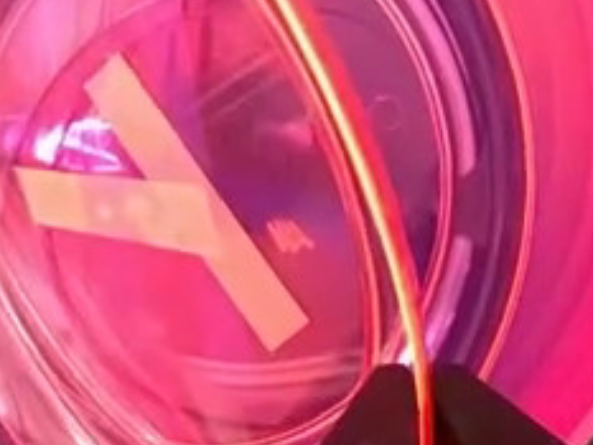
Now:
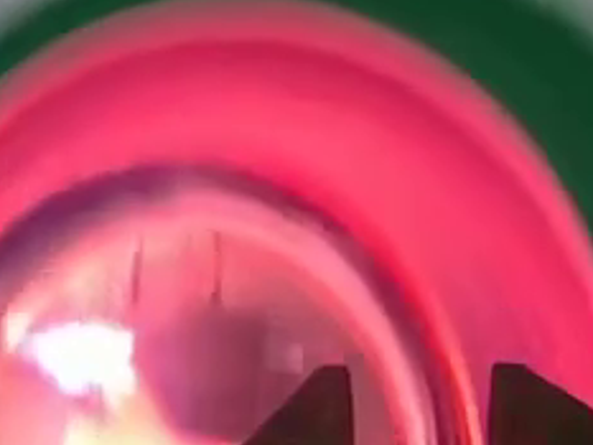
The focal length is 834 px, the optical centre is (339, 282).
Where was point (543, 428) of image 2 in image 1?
on the gripper
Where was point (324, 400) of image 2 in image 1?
on the gripper
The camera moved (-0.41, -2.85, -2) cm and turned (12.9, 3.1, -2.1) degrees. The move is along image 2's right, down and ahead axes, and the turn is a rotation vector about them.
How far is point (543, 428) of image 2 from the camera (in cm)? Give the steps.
Same point in image 1: it moves with the camera, so can't triangulate
Depth by eye ≈ 8.6 cm
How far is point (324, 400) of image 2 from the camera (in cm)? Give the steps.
Same point in image 1: it moves with the camera, so can't triangulate
Depth by eye ≈ 9.4 cm
